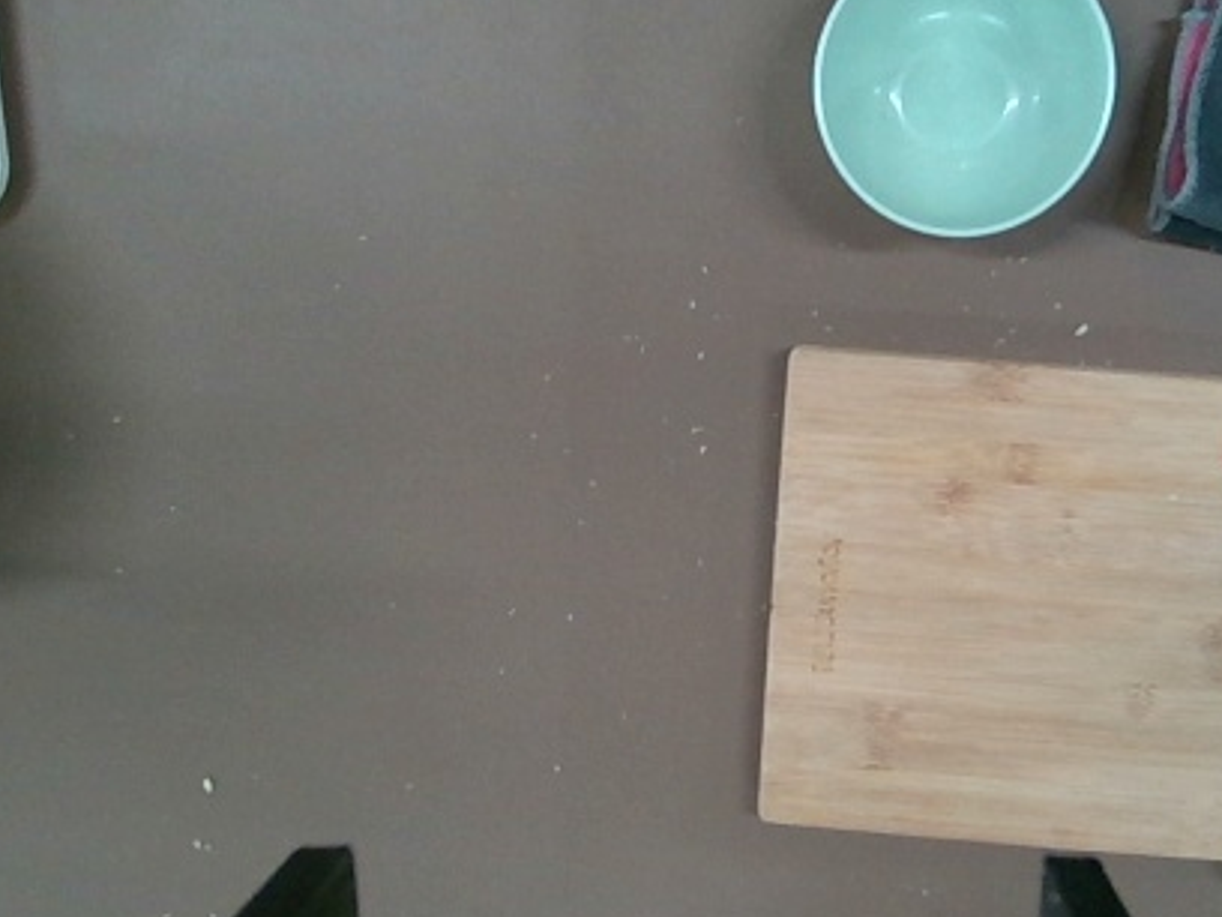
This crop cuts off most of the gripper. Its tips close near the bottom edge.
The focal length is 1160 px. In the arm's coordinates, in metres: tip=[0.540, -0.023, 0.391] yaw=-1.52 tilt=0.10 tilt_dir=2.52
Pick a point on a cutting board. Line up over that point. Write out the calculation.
Cutting board: at (1022, 561)
Spot straight below the gripper: (805, 430)
Gap right in the image: about 0.101 m
Gap up in the image: about -0.062 m
Image right, in the arm's axes = (cos(yaw), sin(yaw)) = (cos(-1.52), sin(-1.52)) = (0.051, -0.999)
Image up, in the arm's axes = (-sin(yaw), cos(yaw)) = (0.999, 0.051)
Move = gap right * image right + gap up * image up = 0.101 * (0.051, -0.999) + (-0.062) * (0.999, 0.051) = (-0.057, -0.104) m
Target = tip + move = (0.540, -0.023) + (-0.057, -0.104) = (0.483, -0.127) m
Distance to move = sqrt((-0.057)^2 + (-0.104)^2) = 0.119 m
Lined up already (within 0.02 m)? 0.119 >= 0.02, so no
